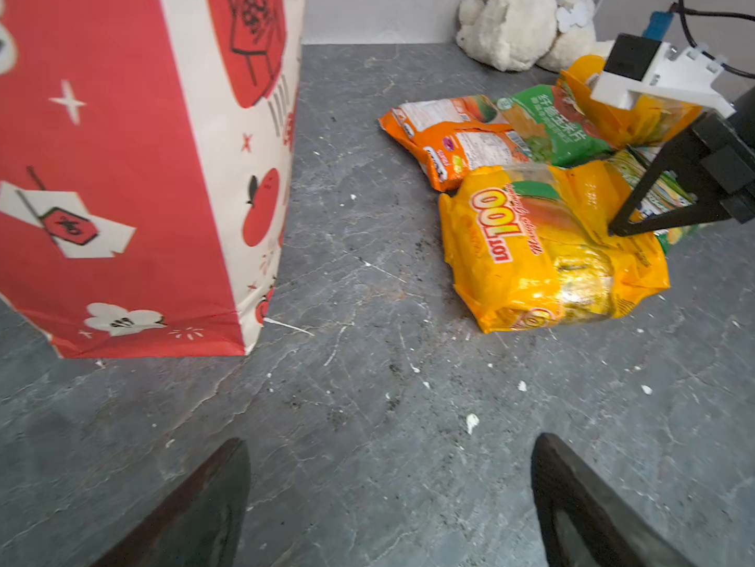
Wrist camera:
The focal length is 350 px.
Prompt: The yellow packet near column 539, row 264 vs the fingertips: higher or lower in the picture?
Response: higher

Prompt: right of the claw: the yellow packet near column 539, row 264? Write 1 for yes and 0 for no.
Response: 1

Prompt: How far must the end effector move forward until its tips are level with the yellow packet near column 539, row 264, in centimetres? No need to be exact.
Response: 17 cm

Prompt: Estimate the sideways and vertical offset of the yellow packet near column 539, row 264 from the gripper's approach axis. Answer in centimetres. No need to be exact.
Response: right by 11 cm, down by 3 cm

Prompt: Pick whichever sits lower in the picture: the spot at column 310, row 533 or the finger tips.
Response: the spot at column 310, row 533

